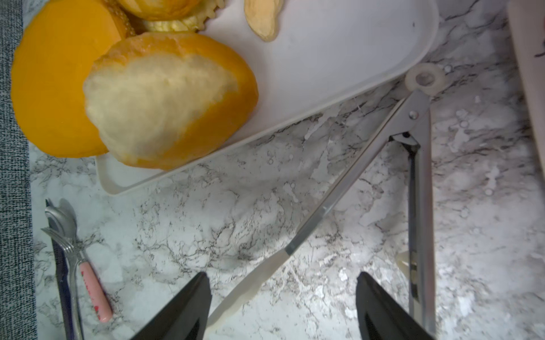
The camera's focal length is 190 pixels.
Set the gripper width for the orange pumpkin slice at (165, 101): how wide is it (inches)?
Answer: 5 inches.
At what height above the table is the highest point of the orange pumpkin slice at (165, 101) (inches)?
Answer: 4 inches.
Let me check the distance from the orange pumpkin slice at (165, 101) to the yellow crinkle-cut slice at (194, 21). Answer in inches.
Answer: 4 inches.
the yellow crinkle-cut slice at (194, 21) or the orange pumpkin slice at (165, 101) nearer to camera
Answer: The orange pumpkin slice.
